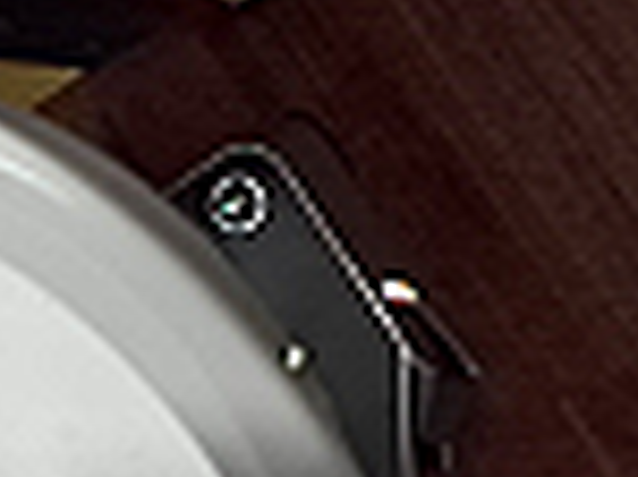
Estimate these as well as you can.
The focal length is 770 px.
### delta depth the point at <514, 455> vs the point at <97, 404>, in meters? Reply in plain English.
Close to 0.806 meters.

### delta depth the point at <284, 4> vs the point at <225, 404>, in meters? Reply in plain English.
Close to 0.853 meters.

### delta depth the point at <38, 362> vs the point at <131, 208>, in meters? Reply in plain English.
Close to 0.050 meters.

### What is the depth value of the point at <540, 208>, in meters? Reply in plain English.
I'd say 0.920 meters.

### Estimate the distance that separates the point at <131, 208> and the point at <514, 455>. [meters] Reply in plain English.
Just about 0.929 meters.

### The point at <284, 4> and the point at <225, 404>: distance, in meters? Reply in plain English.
Approximately 0.909 meters.

